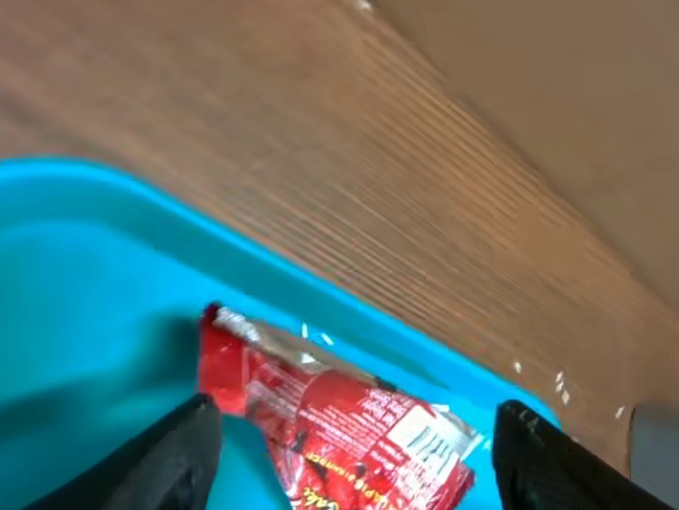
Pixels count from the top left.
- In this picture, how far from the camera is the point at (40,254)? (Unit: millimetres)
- Approximately 144 millimetres
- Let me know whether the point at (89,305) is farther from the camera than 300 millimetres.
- No
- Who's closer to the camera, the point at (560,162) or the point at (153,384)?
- The point at (153,384)
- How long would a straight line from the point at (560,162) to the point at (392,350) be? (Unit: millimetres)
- Approximately 203 millimetres
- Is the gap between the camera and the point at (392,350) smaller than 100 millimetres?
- No
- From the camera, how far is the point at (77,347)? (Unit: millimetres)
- Approximately 144 millimetres
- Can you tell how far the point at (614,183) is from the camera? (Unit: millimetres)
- Approximately 317 millimetres
